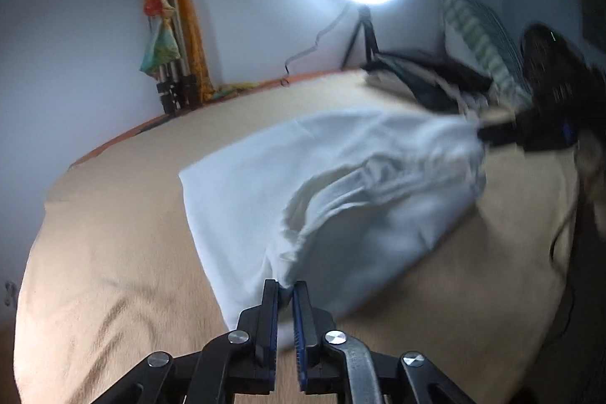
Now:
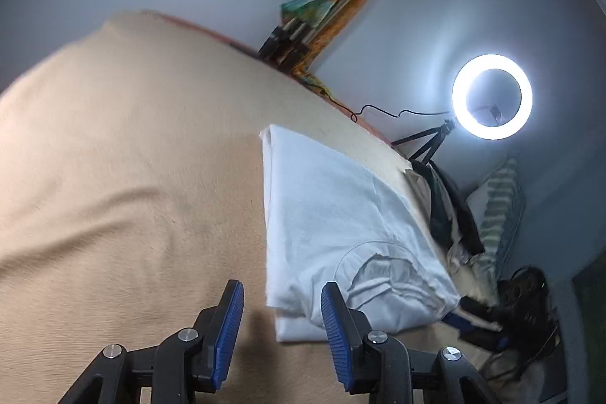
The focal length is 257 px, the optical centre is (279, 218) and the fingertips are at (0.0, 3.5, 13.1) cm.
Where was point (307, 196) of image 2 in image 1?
[231, 203]
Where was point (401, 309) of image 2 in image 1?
[413, 222]
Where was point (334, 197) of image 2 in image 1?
[262, 178]
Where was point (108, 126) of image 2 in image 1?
[81, 278]
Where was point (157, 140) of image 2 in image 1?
[113, 261]
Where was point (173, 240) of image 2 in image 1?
[152, 325]
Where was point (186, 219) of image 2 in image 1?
[154, 302]
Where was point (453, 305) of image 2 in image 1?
[479, 154]
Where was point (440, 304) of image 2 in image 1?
[461, 167]
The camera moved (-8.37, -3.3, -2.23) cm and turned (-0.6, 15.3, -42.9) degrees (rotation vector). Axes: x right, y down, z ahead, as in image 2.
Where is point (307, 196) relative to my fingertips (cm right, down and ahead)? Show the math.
Same point in image 1: (231, 203)
Lens distortion: small
Without the rotation = (231, 203) rotated by (0.6, -15.3, 42.9) degrees = (188, 142)
Shift in x = 188 - 307 = -119 px
Pixels from centre = 188 - 279 = -91 px
Depth = (focal length * move right - pixels from centre * move ahead) / shift = (257 * (-8.37) - (-91) * (-2.23)) / (-119) = (-2151.09 - 202.93) / (-119) = -2354.02 / (-119) = 19.8 cm
Right of the camera = (x - centre x) * depth / focal length = (307 - 279) * 19.8 / 257 = 2.2 cm
Down from the camera = (y - centre y) * depth / focal length = (196 - 218) * 19.8 / 257 = -1.7 cm
Offset = (right, down, depth) - fingertips = (2.2, -1.7, 19.8) - (0.0, 3.5, 13.1) = (2.2, -5.2, 6.7) cm
Between the fingers? no
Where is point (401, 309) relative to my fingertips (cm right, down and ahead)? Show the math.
Same point in image 1: (413, 222)
Lens distortion: too large to triangulate
Depth ≈ 20.3 cm
Right of the camera ≈ 11.0 cm
Down from the camera ≈ 8.2 cm
Offset = (right, down, depth) - fingertips = (11.0, 8.2, 20.3) - (0.0, 3.5, 13.1) = (11.0, 4.7, 7.2) cm
Between the fingers? no
